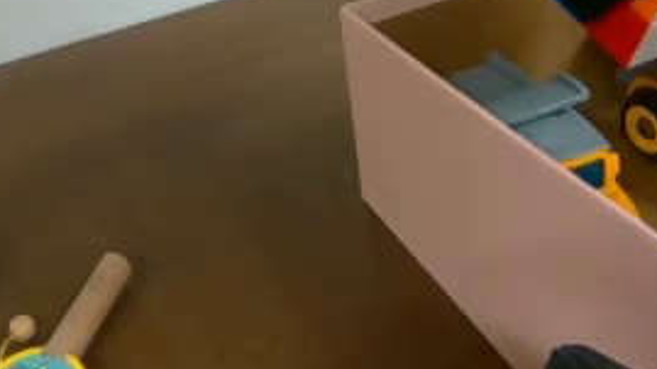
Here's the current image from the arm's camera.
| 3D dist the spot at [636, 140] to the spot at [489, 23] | 9.3 cm |
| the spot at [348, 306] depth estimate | 34.5 cm |
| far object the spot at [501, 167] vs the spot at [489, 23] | the spot at [489, 23] |
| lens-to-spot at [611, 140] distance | 41.4 cm |
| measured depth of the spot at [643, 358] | 23.5 cm |
